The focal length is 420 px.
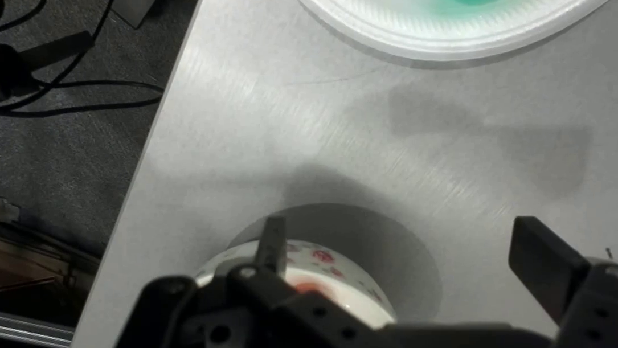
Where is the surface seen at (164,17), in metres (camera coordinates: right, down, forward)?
(-0.357, -0.389, 1.045)

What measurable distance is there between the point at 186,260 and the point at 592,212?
1.029ft

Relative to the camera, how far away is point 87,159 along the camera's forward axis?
4.179 ft

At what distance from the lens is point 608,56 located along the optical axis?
245 millimetres

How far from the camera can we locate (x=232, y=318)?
0.114 m

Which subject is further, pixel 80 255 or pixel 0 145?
pixel 80 255

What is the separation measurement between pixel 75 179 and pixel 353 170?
1.268 meters

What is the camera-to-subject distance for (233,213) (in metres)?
0.321

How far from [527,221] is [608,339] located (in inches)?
2.71

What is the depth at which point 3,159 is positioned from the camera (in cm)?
127.9

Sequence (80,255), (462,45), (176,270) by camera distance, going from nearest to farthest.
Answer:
(462,45) < (176,270) < (80,255)

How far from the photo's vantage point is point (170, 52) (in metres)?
1.087

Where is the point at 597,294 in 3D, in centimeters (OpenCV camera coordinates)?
(6.8, 2.8, 9.7)

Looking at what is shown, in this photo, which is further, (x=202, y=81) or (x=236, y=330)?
(x=202, y=81)

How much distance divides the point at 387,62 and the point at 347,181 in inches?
3.50

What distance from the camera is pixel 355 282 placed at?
259mm

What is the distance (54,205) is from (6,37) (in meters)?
0.526

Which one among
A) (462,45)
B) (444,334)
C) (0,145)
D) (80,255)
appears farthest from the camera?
(80,255)

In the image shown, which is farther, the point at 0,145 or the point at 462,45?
the point at 0,145

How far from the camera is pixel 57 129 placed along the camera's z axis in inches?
48.24

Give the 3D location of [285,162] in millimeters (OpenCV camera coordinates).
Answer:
(-17, -8, 296)

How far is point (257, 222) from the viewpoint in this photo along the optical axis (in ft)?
1.061

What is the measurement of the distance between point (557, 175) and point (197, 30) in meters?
0.257
